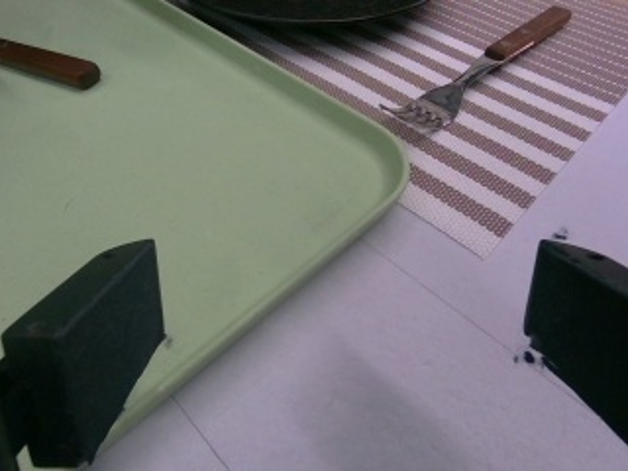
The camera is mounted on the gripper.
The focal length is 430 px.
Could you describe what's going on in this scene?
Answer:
A shallow tray and a striped placemat lie on a pale surface, with a wooden-handled fork resting on the mat. Another wooden handle pokes in over the tray, and part of a dark round object shows at the top. Two dark gripper fingers reach in from the left and right sides.
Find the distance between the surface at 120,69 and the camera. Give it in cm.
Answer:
About 25.2 cm from the camera.
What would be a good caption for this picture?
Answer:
A robot gripper hovers over a table set with a tray, a placemat and a fork.
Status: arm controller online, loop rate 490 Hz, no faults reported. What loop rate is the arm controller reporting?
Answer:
The arm controller is reporting a loop rate of 490 Hz.
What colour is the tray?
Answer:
The tray is light green.
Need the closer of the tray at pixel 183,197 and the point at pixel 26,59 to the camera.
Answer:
The tray is closer to the camera.
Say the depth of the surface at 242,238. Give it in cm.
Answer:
About 17.7 cm.
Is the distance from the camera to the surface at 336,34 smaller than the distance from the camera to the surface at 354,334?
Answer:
No
